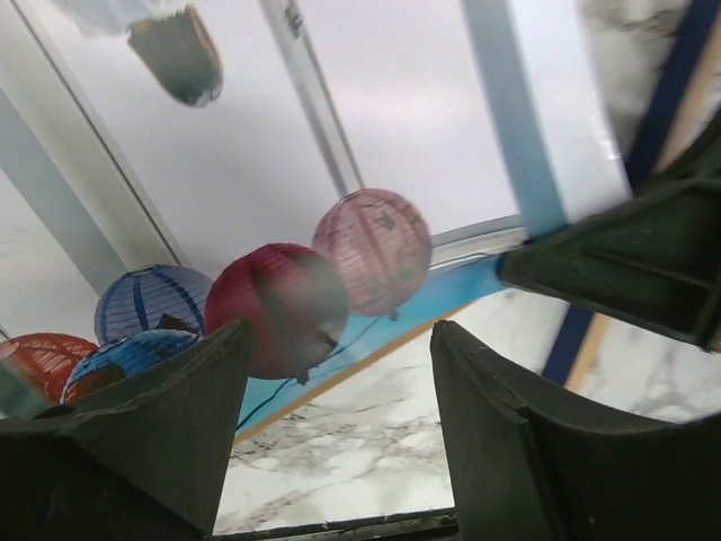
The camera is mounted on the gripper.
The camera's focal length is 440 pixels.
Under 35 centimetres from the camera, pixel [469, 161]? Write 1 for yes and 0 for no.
1

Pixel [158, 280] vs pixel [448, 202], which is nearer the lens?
Pixel [158, 280]

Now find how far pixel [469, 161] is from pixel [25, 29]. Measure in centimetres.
Approximately 16.5 centimetres

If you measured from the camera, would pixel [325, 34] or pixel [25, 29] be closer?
Pixel [25, 29]

